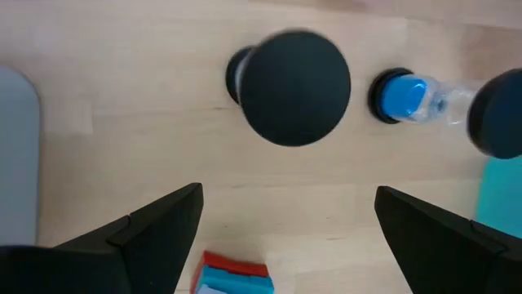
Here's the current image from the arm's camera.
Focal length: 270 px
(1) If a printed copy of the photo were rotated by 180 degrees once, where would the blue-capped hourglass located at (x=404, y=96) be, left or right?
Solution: left
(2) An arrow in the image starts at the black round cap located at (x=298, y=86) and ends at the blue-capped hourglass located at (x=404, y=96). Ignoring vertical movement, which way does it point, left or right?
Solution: right
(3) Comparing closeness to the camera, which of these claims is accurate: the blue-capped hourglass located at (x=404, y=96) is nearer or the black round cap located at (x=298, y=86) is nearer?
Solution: the black round cap is nearer
